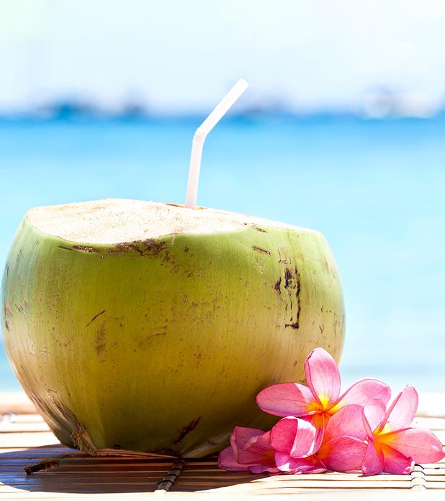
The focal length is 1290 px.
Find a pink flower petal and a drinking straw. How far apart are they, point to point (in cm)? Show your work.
Pink flower petal: pixel (285, 399), depth ≈ 59.3 cm
Drinking straw: pixel (203, 135), depth ≈ 66.3 cm
Gap across the image ≈ 13.4 cm
Depth gap = 66.3 − 59.3 = 7.0 cm
Total distance = √(gap across the image² + depth gap²) = √(13.4² + 7.0²) = 15.1 cm
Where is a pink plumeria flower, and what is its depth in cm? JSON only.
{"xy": [319, 393], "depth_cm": 59.0}
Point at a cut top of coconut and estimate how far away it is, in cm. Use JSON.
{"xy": [138, 221], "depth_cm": 61.8}
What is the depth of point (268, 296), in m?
0.604
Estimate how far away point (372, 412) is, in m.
0.578
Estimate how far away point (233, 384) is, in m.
0.602
